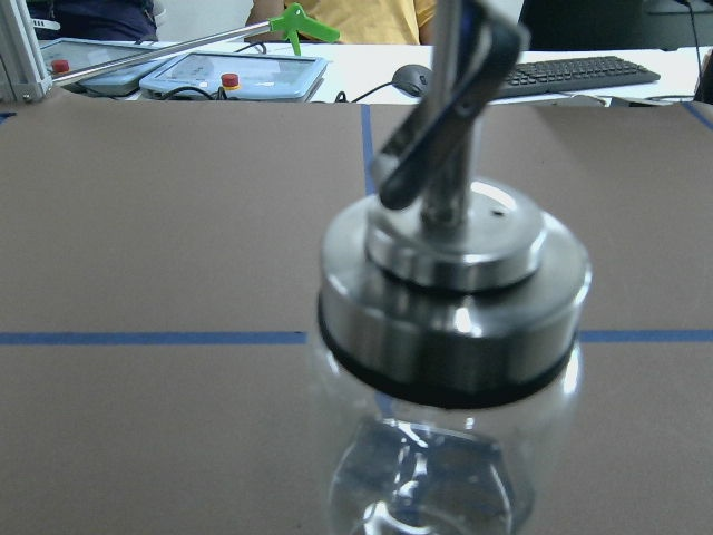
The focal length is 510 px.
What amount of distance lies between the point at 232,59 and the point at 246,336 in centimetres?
86.2

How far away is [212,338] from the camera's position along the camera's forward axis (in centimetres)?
30.8

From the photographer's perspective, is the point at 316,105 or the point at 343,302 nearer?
the point at 343,302

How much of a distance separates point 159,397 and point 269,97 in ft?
2.26

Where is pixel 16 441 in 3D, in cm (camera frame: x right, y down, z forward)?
(-16.5, 8.5, 24.8)

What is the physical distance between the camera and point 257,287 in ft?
1.14

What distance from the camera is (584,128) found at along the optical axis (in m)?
0.59

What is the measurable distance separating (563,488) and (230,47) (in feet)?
3.66

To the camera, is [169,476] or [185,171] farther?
[185,171]

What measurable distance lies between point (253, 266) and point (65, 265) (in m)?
0.13

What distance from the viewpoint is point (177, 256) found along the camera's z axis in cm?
37.1

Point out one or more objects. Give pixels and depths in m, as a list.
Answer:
- keyboard [578, 74]: 1.032 m

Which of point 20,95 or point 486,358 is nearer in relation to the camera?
point 486,358

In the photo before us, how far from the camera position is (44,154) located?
0.50 meters

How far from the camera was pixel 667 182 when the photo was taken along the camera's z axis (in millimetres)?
489

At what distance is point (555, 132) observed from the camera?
1.898 feet

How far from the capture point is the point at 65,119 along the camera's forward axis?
0.57 meters

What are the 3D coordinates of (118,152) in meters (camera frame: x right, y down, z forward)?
(-0.235, -0.112, 0.506)
